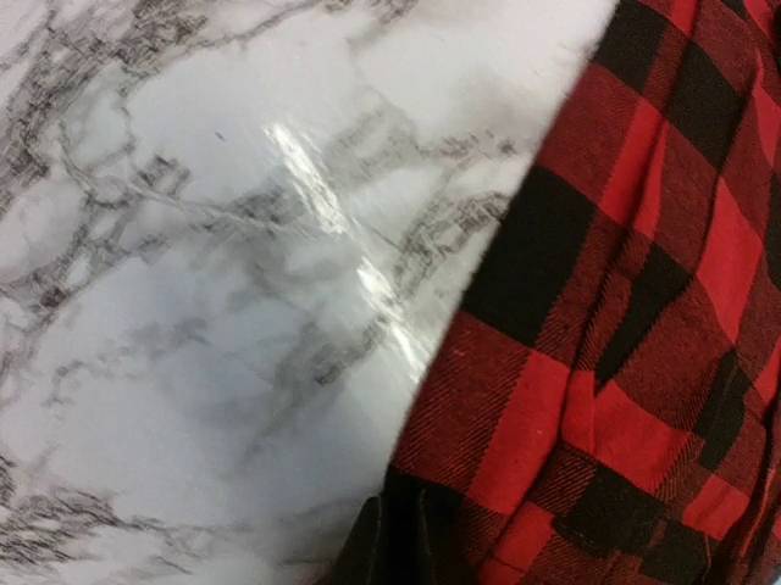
Q: Please estimate the fingertips' distance from the cloth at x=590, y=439. I need it in centimetres. Roughly is fine. Answer in a sentence.
A: Distance is 5 centimeters.
